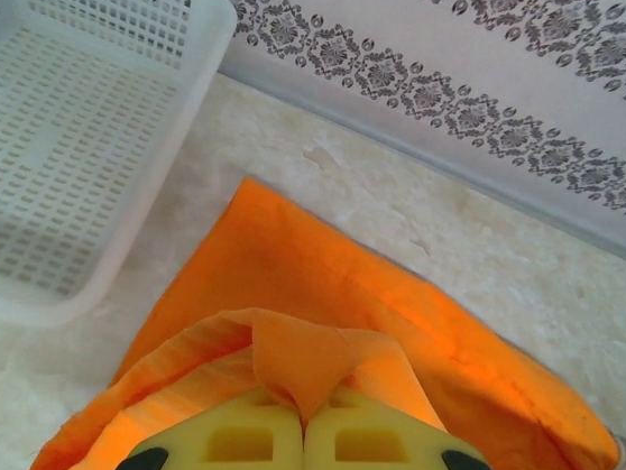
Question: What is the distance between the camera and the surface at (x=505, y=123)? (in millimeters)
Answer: approximately 520 mm

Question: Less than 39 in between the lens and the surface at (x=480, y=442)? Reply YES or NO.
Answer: YES

